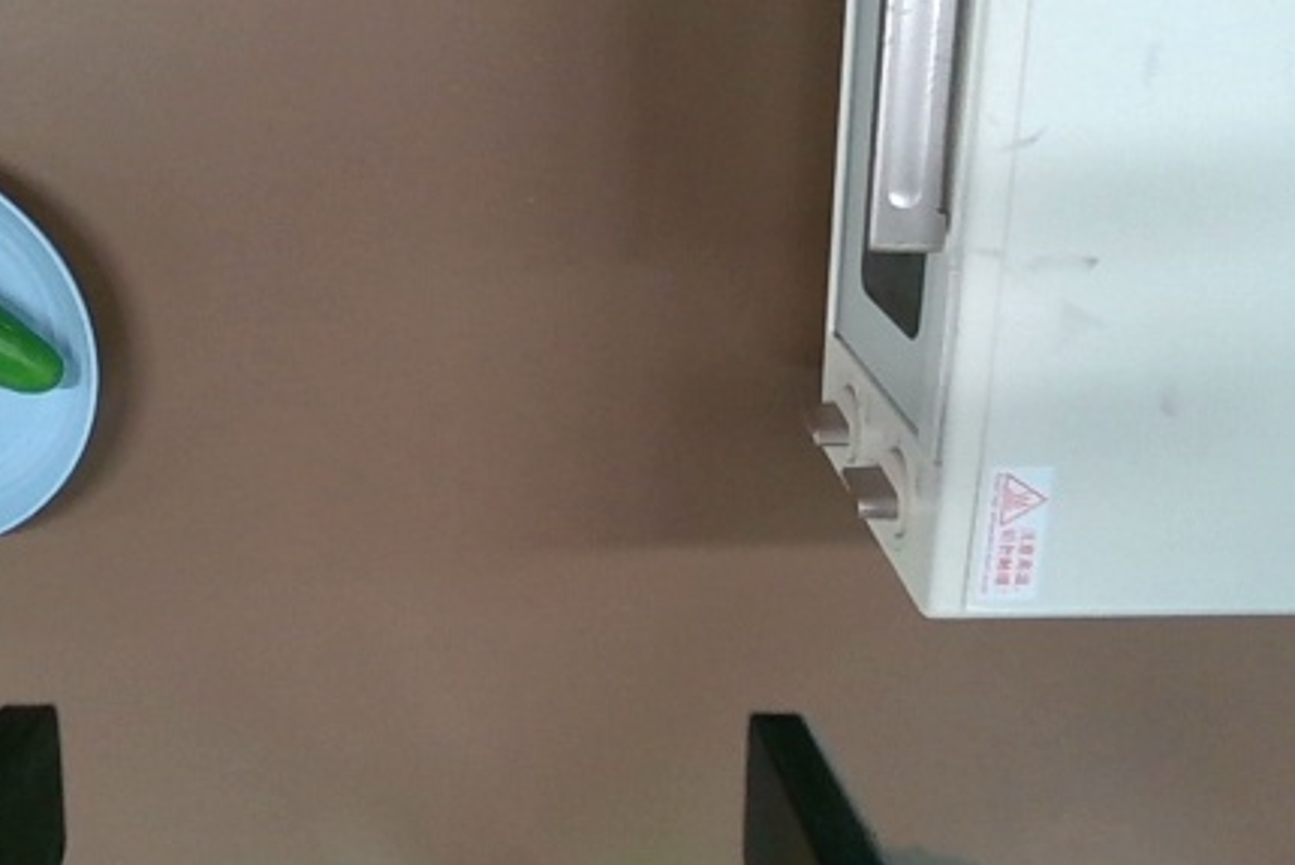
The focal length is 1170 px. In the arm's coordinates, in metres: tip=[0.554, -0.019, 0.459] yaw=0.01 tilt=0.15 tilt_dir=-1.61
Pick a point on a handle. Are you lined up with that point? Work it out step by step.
Handle: at (920, 43)
Spot straight below the gripper: (487, 173)
Gap right in the image ≈ 0.152 m
Gap up in the image ≈ 0.071 m
Image right, in the arm's axes = (cos(yaw), sin(yaw)) = (cos(0.01), sin(0.01)) = (1.000, 0.010)
Image up, in the arm's axes = (-sin(yaw), cos(yaw)) = (-0.010, 1.000)
Move = gap right · image right + gap up · image up = 0.152 · (1.000, 0.010) + 0.071 · (-0.010, 1.000) = (0.151, 0.073) m
New position = tip + move = (0.554, -0.019) + (0.151, 0.073) = (0.705, 0.054) m
Length of the move = √(0.151² + 0.073²) = 0.168 m
Lined up (within 0.02 m)? 0.168 ≥ 0.02, so no
